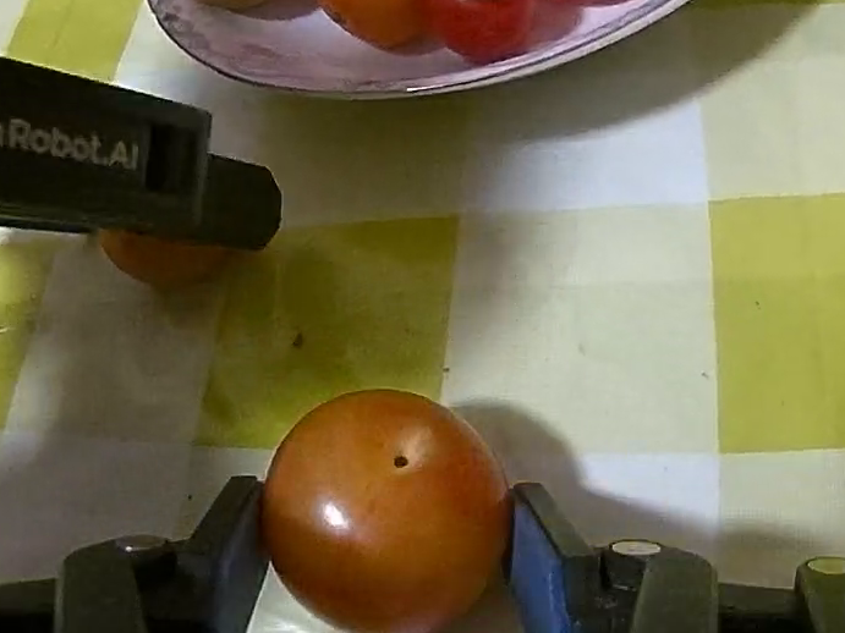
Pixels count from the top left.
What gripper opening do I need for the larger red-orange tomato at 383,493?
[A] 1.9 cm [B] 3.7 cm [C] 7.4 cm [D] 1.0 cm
B
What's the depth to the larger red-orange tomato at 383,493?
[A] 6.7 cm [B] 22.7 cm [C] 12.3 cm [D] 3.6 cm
C
